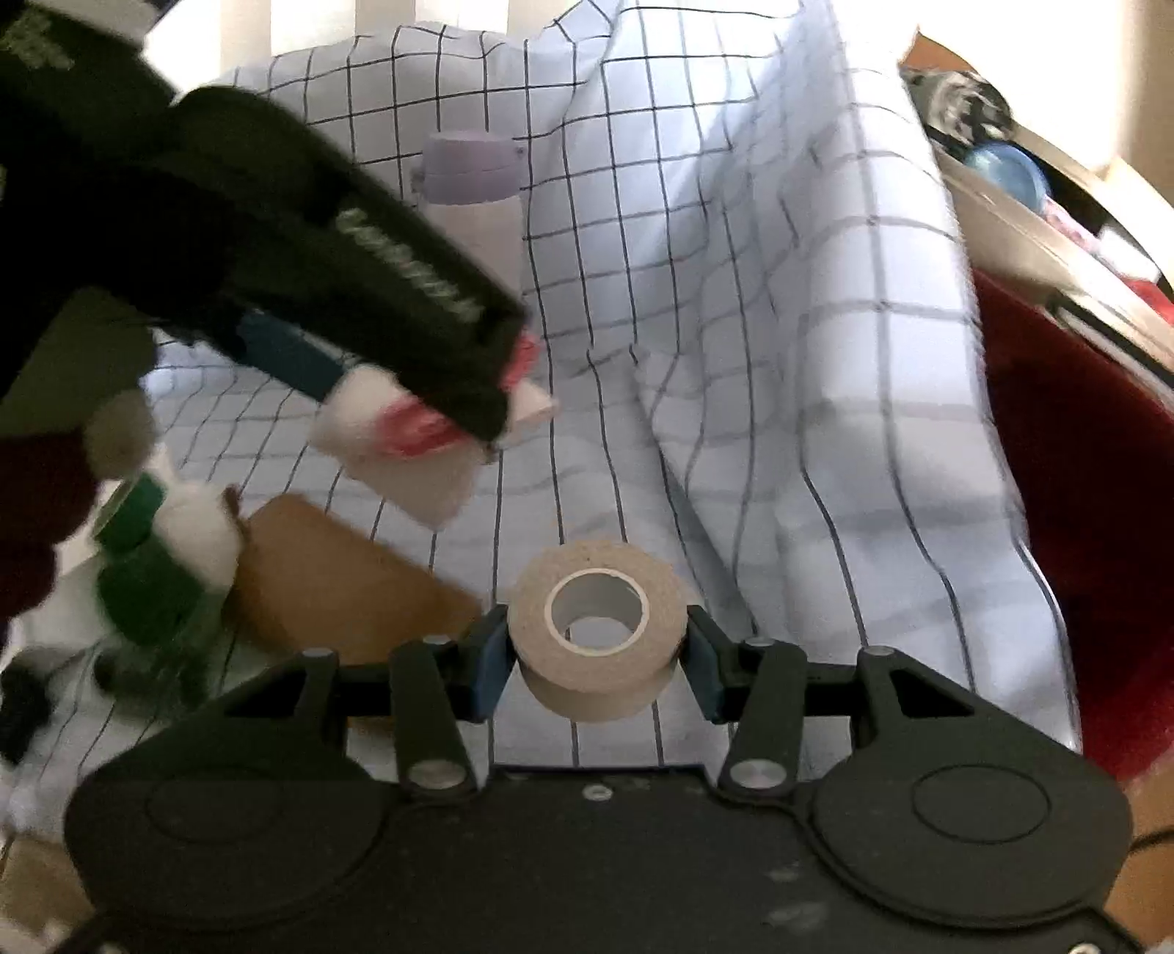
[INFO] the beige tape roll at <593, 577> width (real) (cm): 3.8
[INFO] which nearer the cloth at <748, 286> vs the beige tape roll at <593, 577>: beige tape roll
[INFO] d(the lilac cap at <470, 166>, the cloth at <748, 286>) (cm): 17.4
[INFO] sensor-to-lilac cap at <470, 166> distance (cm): 26.2
